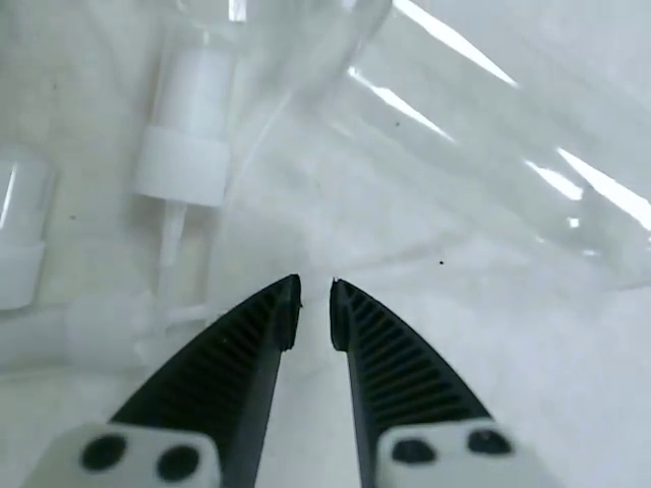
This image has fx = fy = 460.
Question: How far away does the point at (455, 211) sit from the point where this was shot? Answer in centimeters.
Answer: 15.2 cm.

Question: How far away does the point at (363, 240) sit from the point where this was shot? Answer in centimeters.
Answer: 15.1 cm.

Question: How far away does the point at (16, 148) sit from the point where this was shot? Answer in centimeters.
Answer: 13.7 cm.

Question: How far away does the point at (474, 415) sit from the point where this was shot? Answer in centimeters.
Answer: 8.5 cm.

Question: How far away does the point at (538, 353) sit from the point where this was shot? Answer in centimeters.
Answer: 15.9 cm.

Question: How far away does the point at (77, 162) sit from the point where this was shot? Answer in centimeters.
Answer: 14.0 cm.

